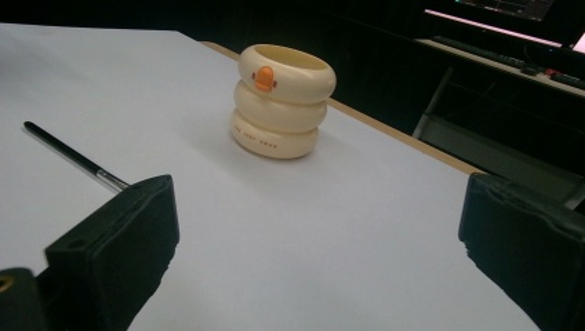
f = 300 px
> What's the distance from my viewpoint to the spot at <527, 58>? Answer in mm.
1318 millimetres
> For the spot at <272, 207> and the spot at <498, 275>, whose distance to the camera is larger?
the spot at <272, 207>
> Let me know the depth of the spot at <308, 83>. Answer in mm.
280 millimetres
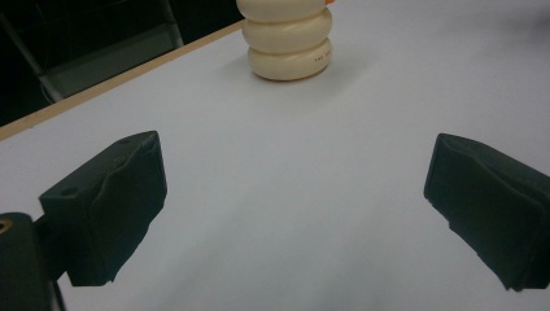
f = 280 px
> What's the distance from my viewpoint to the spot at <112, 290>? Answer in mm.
159 millimetres
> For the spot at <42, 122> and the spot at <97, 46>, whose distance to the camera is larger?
the spot at <97, 46>
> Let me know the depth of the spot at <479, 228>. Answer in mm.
71 millimetres
